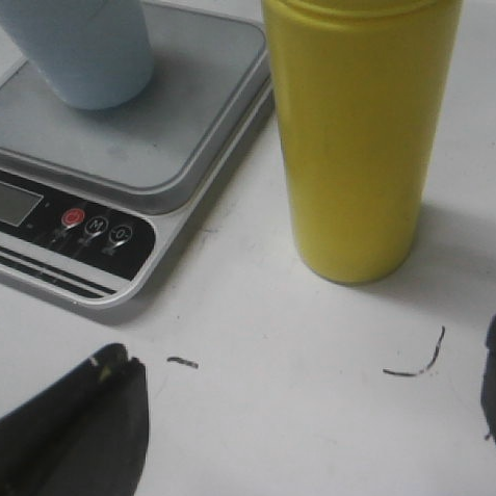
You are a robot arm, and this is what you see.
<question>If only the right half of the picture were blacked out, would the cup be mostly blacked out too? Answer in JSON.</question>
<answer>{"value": "yes"}</answer>
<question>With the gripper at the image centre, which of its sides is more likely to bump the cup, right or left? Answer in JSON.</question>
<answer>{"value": "right"}</answer>
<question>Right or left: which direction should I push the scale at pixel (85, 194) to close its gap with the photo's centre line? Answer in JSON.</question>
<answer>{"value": "right"}</answer>
